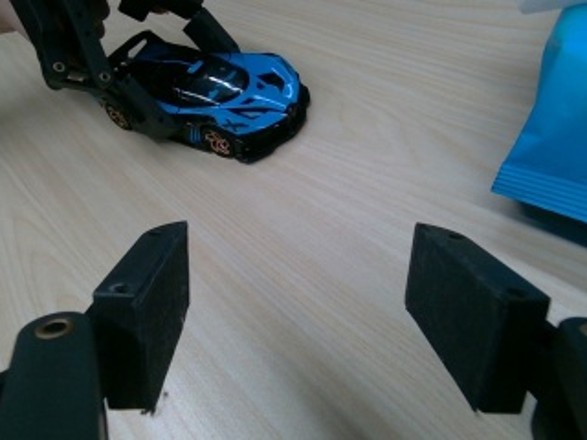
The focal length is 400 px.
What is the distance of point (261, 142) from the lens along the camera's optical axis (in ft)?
0.714

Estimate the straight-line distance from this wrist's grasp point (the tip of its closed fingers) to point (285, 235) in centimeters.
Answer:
7.2

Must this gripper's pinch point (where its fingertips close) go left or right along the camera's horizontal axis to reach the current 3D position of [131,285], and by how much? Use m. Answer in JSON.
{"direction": "left", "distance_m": 0.028}

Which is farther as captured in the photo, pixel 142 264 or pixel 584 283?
pixel 584 283

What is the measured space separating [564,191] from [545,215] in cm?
2.6

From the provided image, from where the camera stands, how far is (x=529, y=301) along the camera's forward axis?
0.067 metres

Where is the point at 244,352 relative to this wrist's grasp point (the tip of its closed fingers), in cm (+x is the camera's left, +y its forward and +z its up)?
(1.8, 4.1, -4.5)

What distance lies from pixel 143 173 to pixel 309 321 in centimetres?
14.1

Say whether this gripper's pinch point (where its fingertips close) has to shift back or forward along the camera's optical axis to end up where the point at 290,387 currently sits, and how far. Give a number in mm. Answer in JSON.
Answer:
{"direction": "forward", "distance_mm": 30}

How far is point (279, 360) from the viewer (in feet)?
0.491

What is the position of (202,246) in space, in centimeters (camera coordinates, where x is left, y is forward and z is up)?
(4.4, 19.0, -1.3)

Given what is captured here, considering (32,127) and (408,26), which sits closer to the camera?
(408,26)

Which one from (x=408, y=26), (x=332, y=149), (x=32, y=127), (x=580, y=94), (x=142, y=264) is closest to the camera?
(x=142, y=264)

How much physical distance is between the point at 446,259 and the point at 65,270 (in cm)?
18.9

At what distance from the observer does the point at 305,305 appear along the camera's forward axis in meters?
0.161

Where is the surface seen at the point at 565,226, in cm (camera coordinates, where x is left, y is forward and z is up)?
(-10.4, 16.1, -0.2)

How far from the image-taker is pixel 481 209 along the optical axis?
17.3 cm

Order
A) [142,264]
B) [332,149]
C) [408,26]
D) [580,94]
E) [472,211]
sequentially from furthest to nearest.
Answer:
[408,26], [332,149], [472,211], [580,94], [142,264]

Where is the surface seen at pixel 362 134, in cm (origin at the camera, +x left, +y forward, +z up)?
(-3.6, 21.5, 4.5)

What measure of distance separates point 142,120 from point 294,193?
101mm

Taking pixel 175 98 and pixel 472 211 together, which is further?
pixel 175 98

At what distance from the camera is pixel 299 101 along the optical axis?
0.225m

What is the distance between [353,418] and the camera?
0.437 ft

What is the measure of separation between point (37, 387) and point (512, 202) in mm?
176

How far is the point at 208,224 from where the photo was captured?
19.8cm

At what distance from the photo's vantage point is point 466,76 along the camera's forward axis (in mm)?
226

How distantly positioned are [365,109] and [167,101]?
0.115 meters
